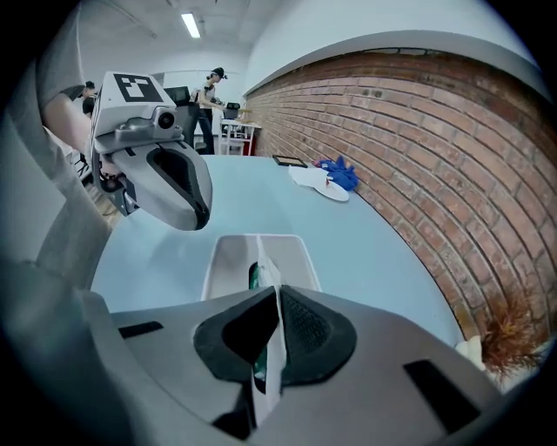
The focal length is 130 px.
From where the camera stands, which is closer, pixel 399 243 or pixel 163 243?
pixel 163 243

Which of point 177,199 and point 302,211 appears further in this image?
point 302,211

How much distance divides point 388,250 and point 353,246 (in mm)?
136

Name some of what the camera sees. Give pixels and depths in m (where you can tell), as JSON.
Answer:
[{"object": "tissue box", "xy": [224, 258], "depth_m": 0.144}, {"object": "white tissue", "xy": [264, 272]}]

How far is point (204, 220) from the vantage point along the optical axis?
0.103 m

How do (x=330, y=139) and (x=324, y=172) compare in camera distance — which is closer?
(x=324, y=172)

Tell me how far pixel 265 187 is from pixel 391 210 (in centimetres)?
47.2

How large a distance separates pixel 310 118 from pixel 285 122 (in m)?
0.425

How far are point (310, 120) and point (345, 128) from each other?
1.175ft

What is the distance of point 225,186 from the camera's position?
0.357 meters

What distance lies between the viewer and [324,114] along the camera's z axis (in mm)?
652

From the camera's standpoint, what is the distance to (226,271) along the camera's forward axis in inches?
5.26

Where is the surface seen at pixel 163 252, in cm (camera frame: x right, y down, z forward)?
(-20.6, 5.3, 18.3)

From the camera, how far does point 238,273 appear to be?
0.445 ft

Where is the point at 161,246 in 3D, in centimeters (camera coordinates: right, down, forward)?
(-21.5, 4.5, 18.9)

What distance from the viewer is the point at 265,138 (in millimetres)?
1624

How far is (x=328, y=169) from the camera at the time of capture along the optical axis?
0.591m

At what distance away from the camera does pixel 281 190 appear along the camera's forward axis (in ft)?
1.319
